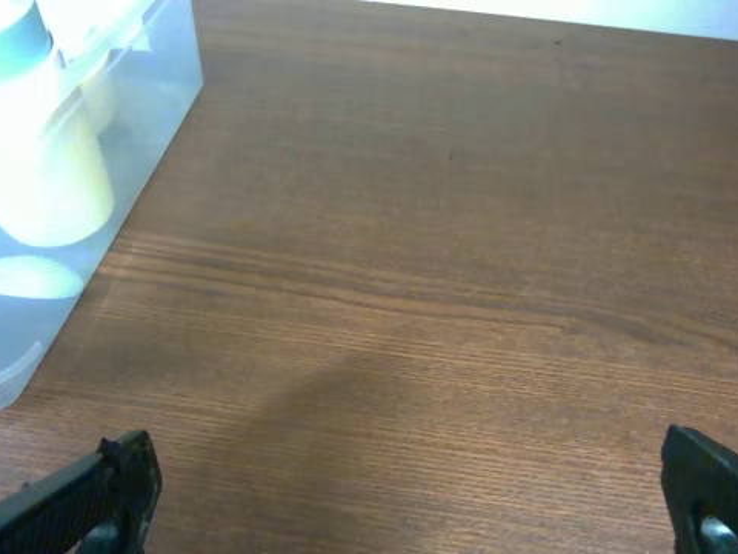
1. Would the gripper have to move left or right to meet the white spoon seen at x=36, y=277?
Relative to the end effector, the white spoon seen at x=36, y=277 falls on the left.
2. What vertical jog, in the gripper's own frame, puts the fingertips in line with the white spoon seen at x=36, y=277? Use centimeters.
The up/down move of the end effector in its own frame that lines it up with the white spoon seen at x=36, y=277 is 2.5 centimeters down.
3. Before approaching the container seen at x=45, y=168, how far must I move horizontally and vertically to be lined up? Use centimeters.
Before approaching the container, the arm must first move 16.0 centimeters to the left and 2.2 centimeters up.
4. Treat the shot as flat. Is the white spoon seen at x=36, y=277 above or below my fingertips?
In the shot, the white spoon seen at x=36, y=277 is above the fingertips.
